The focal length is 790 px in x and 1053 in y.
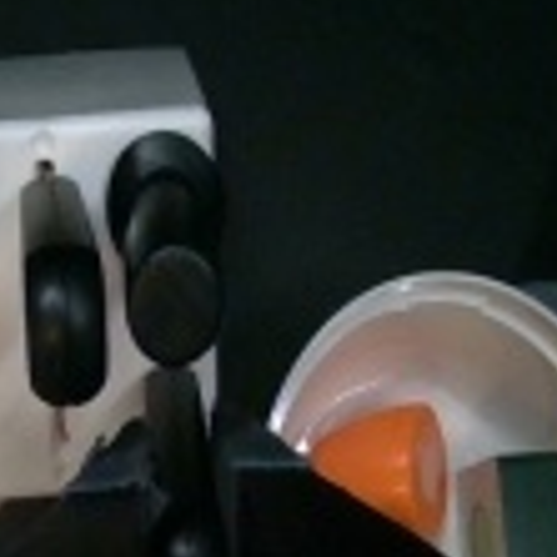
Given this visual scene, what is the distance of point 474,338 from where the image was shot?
0.882ft

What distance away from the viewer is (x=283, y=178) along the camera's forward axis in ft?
1.036

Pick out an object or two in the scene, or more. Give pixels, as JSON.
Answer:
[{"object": "white knife block", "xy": [37, 273]}]

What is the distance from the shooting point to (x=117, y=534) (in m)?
0.096

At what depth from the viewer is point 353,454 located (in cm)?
27.3

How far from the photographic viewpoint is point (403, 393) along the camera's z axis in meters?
0.288

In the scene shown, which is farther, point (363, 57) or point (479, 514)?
point (363, 57)

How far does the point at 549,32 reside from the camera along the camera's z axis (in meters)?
0.342

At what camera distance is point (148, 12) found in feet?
1.071

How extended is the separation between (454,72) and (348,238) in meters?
0.068

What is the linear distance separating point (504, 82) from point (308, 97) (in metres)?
0.077

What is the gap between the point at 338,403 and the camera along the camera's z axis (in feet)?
0.925

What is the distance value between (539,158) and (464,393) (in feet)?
0.277

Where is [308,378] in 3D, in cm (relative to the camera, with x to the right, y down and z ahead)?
(0.9, 2.4, 24.9)

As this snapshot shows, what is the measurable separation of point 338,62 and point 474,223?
0.071m

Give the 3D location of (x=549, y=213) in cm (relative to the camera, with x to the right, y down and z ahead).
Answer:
(10.1, -1.8, 32.4)
